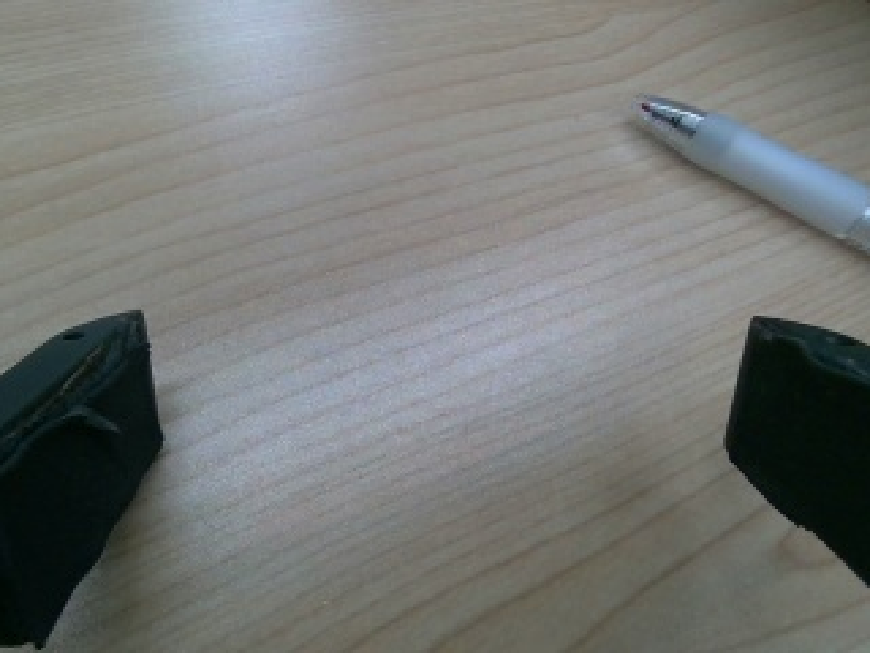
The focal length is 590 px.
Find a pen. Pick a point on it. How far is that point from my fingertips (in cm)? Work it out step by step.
Where the fingertips would meet: pixel (433, 337), depth ≈ 11.2 cm
Pen: pixel (819, 194), depth ≈ 12.9 cm
Ahead = object depth − fingertip depth = 12.9 − 11.2 = 1.7 cm
Right of the fingertips ≈ 8.7 cm
Down from the fingertips ≈ -3.1 cm
Total distance = √(ahead² + right² + down²) = √(1.7² + 8.7² + (-3.1)²) = 9.4 cm
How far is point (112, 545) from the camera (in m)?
0.089
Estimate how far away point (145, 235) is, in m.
0.114
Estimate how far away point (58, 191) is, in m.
0.116
